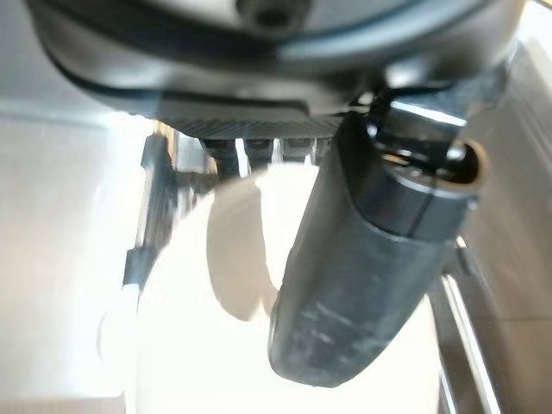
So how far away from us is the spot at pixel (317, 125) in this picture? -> approximately 6.7 centimeters
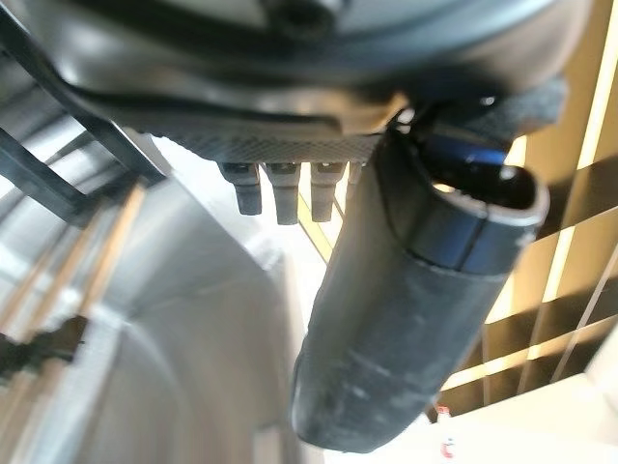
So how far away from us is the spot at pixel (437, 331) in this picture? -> approximately 5.5 centimeters
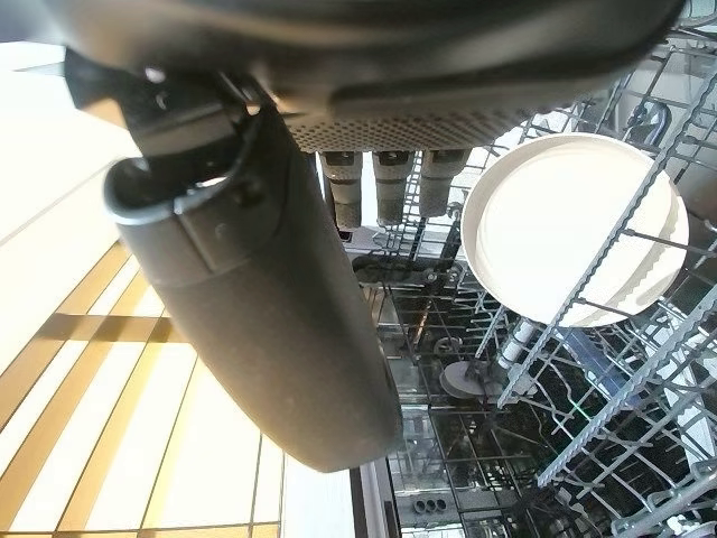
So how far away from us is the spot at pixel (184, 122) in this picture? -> approximately 5.0 centimeters
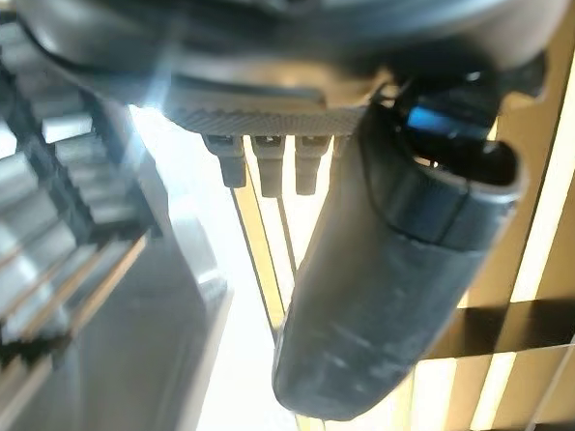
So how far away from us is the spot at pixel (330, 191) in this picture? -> approximately 6.1 centimeters
